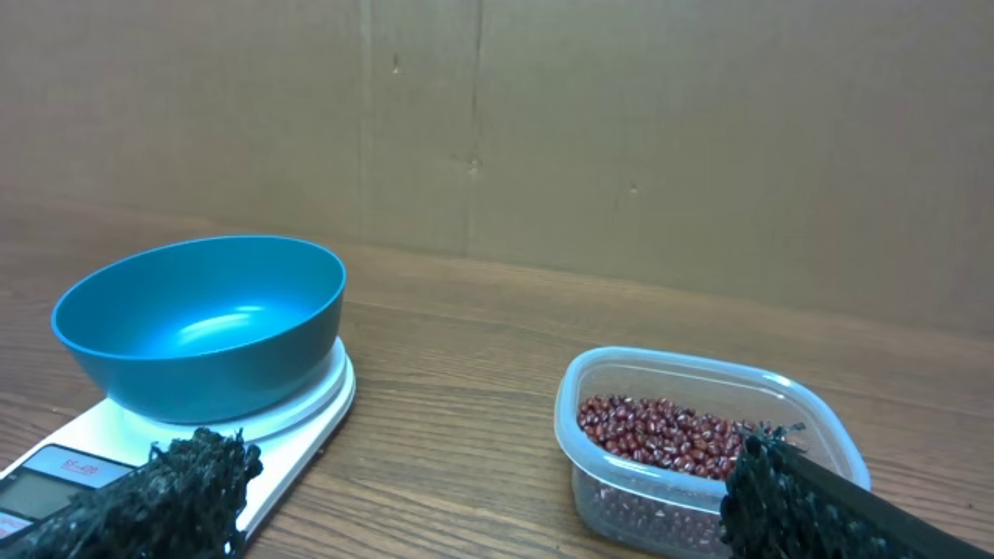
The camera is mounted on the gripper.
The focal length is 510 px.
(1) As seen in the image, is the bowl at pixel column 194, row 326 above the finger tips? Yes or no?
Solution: Yes
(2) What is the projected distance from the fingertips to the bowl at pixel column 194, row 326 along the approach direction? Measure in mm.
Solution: Approx. 259mm
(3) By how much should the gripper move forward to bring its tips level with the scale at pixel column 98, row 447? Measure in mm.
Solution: Approx. 158mm
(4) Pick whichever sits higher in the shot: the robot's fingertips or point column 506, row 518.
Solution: The robot's fingertips
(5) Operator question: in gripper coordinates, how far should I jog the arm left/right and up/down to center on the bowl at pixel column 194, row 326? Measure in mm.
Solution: Left 229mm, down 123mm
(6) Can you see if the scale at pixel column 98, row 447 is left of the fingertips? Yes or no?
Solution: Yes
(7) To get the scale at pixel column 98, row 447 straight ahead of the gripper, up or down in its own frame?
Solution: Down
